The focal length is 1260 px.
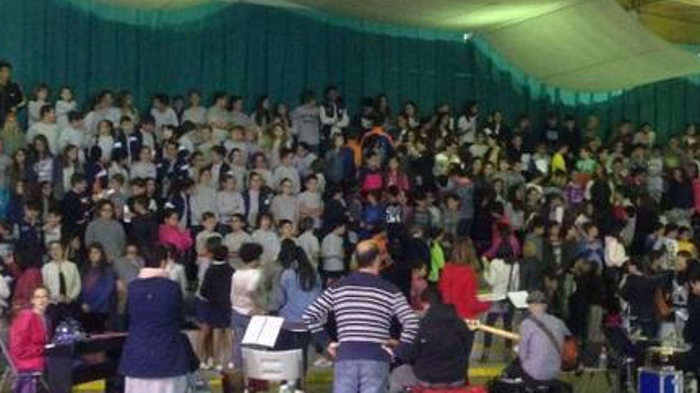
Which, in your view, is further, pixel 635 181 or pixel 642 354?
pixel 635 181

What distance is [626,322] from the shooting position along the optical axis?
13.4m

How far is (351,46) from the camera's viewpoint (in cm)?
2149

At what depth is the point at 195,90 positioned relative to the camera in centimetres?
1914

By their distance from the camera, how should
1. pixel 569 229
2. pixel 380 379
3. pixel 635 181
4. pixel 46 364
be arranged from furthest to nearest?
pixel 635 181, pixel 569 229, pixel 46 364, pixel 380 379

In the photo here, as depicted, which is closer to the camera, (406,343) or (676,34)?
(406,343)

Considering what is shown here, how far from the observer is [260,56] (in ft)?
67.6

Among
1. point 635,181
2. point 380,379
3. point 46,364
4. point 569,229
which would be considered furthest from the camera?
point 635,181

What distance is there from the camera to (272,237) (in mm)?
15130

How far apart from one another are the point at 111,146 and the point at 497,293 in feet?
17.5

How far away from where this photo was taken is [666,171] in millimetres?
20575

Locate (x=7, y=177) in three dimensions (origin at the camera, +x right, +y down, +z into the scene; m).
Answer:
(-4.18, -0.23, 15.57)

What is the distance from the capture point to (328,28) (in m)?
21.3

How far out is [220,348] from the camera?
12.5 metres

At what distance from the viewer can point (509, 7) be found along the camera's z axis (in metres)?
19.1

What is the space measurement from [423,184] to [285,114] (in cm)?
244

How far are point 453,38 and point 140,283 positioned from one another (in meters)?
15.1

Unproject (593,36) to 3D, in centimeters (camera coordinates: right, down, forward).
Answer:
(371, -244, 1904)

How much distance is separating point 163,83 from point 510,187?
5.65m

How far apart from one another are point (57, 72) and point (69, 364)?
9.88 meters

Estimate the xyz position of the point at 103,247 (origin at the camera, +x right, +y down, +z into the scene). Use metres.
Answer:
(-2.62, 0.55, 13.51)

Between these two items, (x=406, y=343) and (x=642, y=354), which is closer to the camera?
(x=406, y=343)

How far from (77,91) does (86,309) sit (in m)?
7.53
